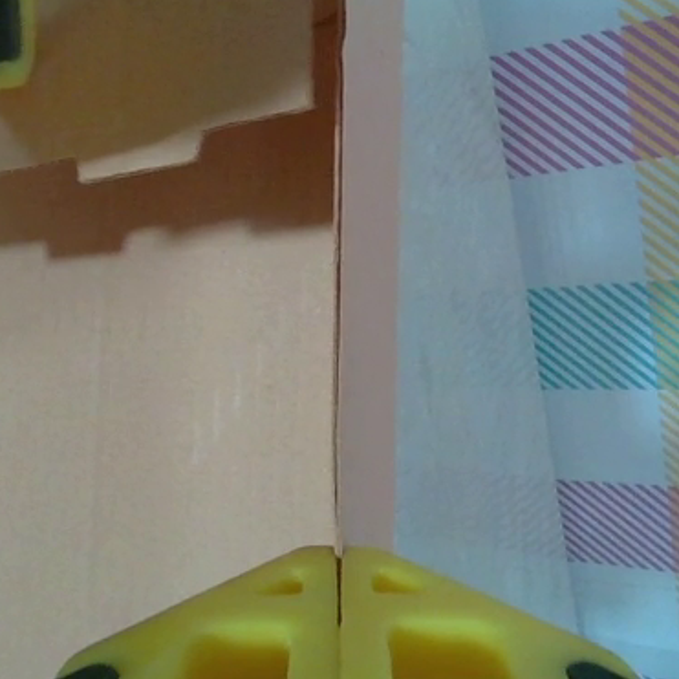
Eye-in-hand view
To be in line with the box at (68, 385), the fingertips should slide 0.056 m to the left.
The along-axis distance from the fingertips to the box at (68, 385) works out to 0.062 m.
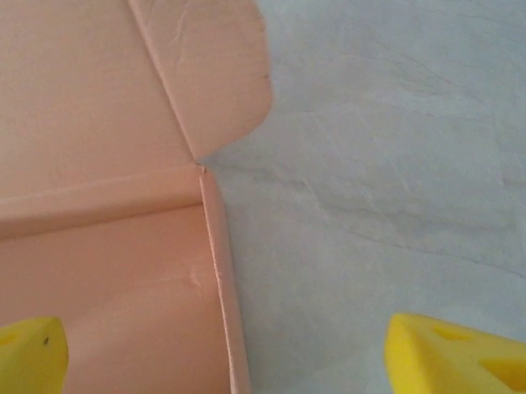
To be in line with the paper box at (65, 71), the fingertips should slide 0.052 m to the left.
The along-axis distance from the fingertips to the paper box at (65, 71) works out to 0.072 m.
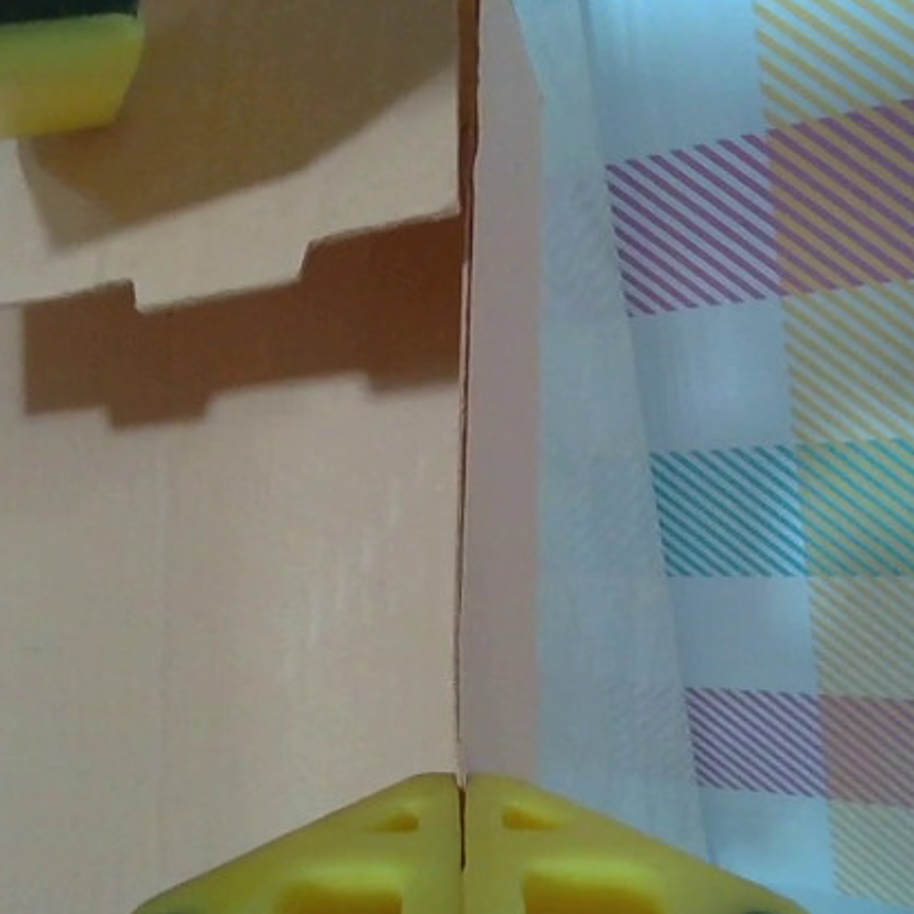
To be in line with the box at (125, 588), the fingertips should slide 0.057 m to the left.
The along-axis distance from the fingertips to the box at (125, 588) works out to 0.058 m.
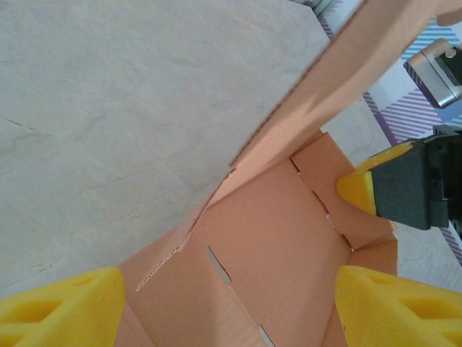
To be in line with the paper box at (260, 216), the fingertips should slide 0.024 m to the right.
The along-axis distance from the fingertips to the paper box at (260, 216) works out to 0.104 m.
